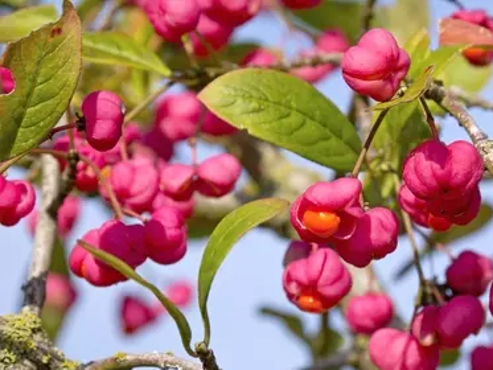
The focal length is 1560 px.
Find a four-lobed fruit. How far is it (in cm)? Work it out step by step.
Pixel: (376, 65)
Endpoints: (368, 95), (385, 29)
Size in the image = sqrt((385 - 368)^2 + (95 - 29)^2) = 68 px
True size ≈ 1.3 cm
Distance from the camera = focal length * true size / size in the image = 1560 * 1.3 / 68 = 29.8 cm
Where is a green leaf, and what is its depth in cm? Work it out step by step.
Pixel: (284, 115)
Endpoints: (213, 81), (358, 149)
Size in the image = sqrt((358 - 213)^2 + (149 - 81)^2) = 160 px
True size ≈ 3.4 cm
Distance from the camera = focal length * true size / size in the image = 1560 * 3.4 / 160 = 33.1 cm
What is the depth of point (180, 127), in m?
0.412
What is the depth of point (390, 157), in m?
0.336
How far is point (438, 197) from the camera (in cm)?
29.0
